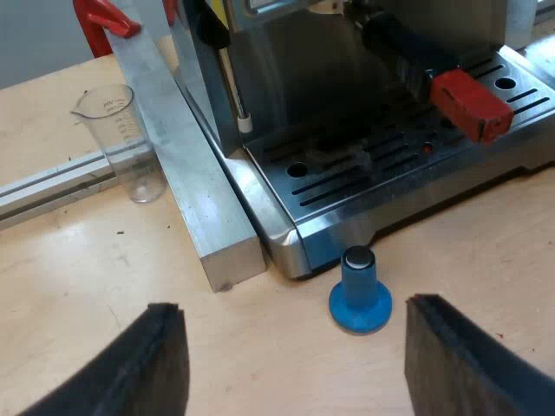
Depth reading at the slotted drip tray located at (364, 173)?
45.1 centimetres
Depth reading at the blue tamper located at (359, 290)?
38.8 centimetres
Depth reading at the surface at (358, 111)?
50.6 centimetres
